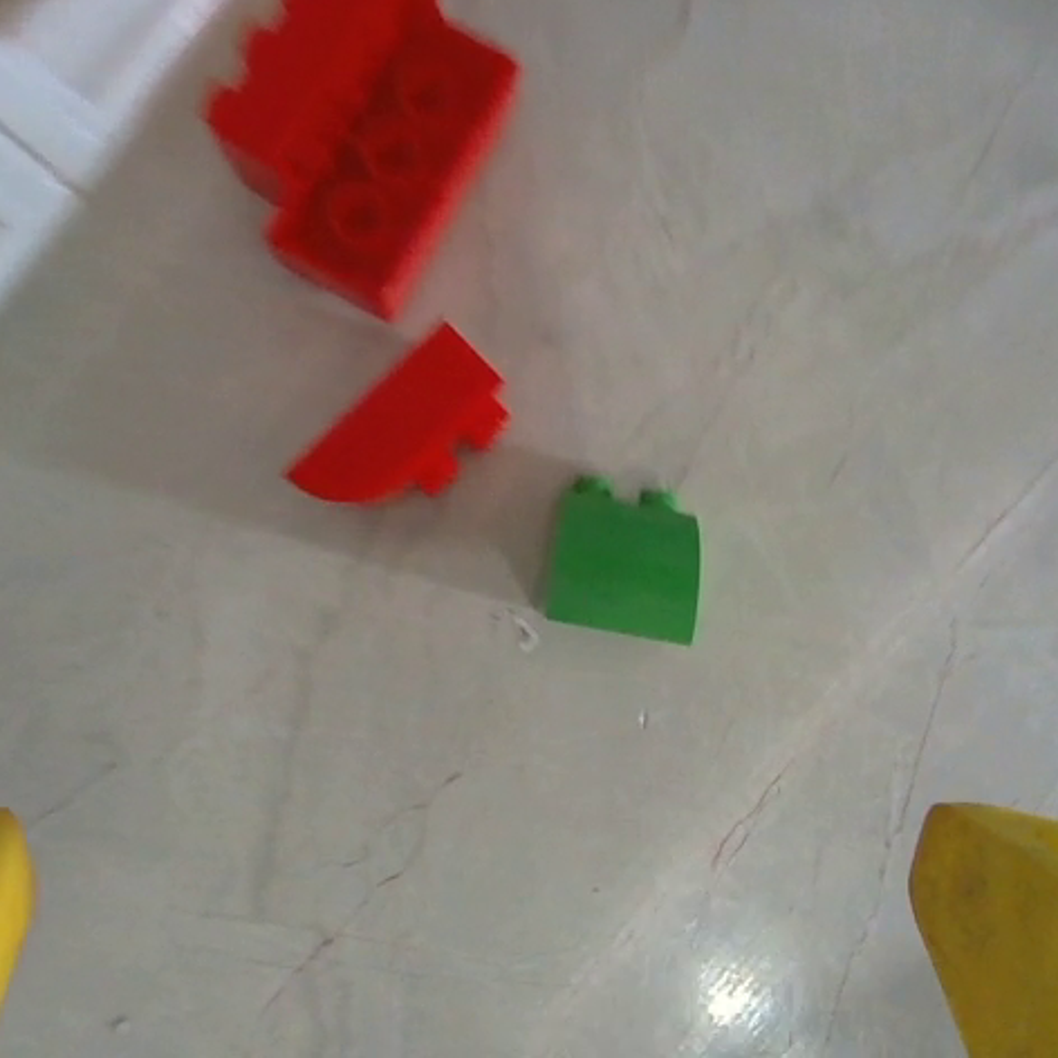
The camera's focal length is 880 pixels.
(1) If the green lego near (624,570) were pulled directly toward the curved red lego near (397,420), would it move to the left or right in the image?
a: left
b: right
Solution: a: left
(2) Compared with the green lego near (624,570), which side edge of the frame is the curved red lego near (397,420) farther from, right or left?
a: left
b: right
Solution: b: right
